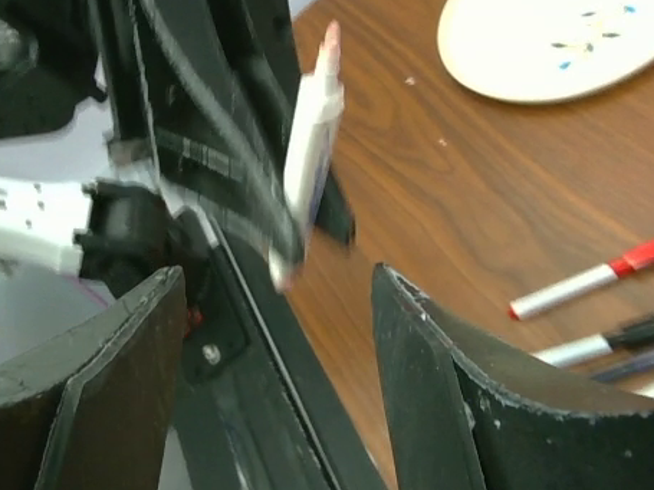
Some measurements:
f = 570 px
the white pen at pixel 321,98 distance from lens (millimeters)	152
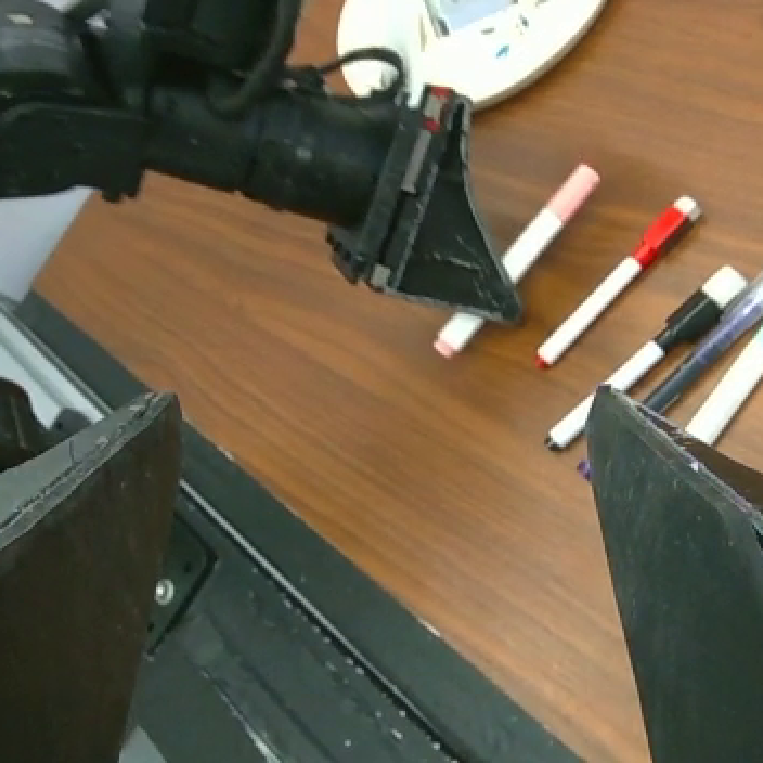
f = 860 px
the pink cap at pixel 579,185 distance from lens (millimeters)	444
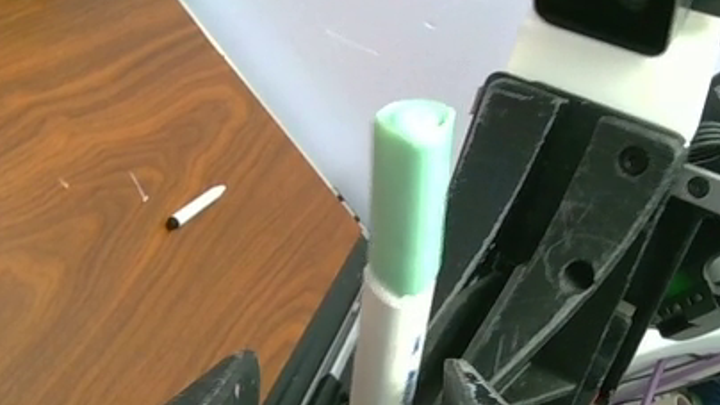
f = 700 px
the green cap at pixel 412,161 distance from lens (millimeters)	102
